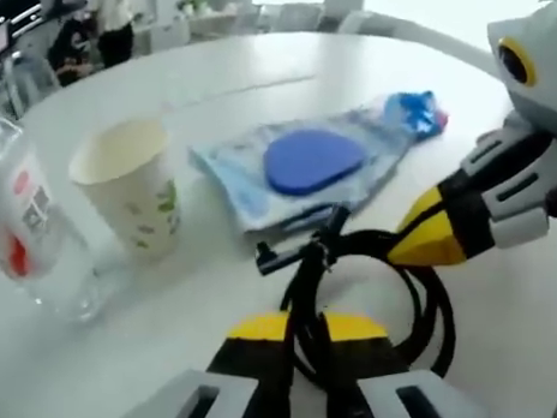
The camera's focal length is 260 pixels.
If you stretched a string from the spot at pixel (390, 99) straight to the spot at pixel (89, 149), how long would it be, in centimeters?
They're about 33.3 centimeters apart.
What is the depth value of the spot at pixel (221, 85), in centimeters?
That's 40.7 centimeters.
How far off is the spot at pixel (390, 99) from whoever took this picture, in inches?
Estimated at 11.4 inches.
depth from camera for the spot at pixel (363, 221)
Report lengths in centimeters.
Maybe 19.8 centimeters.
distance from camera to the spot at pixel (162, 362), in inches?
4.7 inches from the camera.
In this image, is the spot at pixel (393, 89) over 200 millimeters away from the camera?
yes
